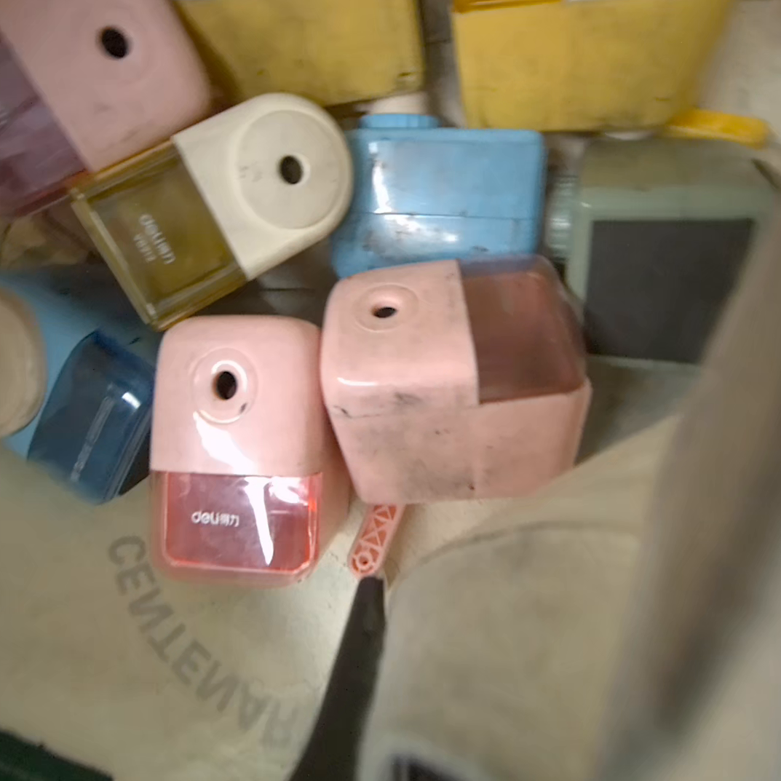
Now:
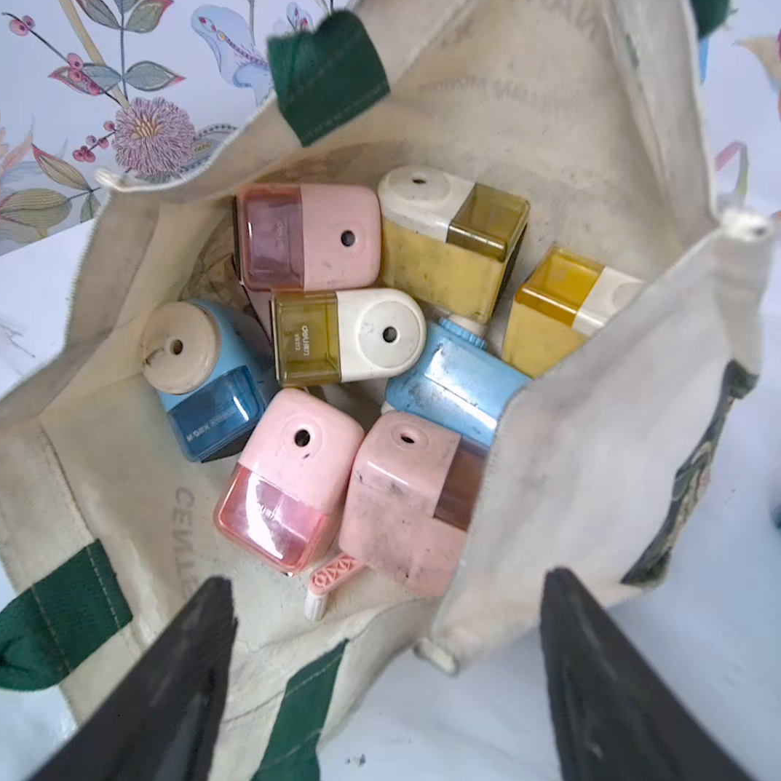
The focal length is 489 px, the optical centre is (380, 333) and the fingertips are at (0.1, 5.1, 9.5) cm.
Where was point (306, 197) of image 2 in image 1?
out of view
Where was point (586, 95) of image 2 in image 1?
out of view
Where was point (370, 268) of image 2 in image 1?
[187, 83]
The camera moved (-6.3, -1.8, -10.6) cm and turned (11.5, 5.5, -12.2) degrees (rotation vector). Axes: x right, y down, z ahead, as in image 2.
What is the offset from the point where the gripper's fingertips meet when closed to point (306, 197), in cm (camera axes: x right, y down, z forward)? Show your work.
Match in image 1: out of view, so can't triangulate
Depth ≈ 25.8 cm
Right of the camera ≈ -3.9 cm
Down from the camera ≈ -6.7 cm
Offset = (right, down, depth) - fingertips = (-3.9, -6.7, 25.8) - (0.1, 5.1, 9.5) = (-4.0, -11.8, 16.3) cm
Is that point where the fingertips would close? no
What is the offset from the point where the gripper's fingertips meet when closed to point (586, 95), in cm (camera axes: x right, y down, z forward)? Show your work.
Match in image 1: out of view, so can't triangulate
Depth ≈ 21.2 cm
Right of the camera ≈ 8.9 cm
Down from the camera ≈ -9.6 cm
Offset = (right, down, depth) - fingertips = (8.9, -9.6, 21.2) - (0.1, 5.1, 9.5) = (8.8, -14.7, 11.7) cm
Is that point where the fingertips would close? no
